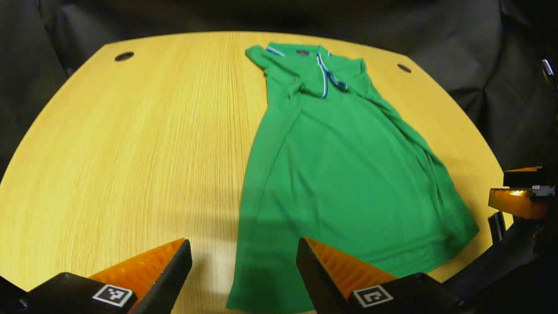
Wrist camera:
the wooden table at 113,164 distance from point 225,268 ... 6.9 inches
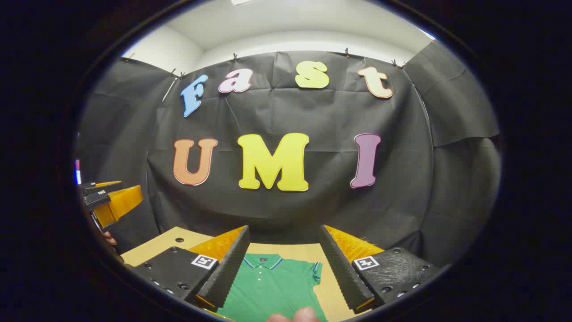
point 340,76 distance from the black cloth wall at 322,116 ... 16.4 inches
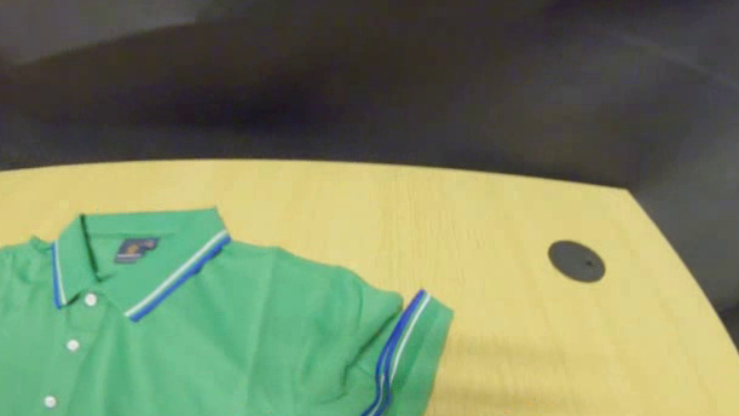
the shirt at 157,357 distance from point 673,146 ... 22.4 inches
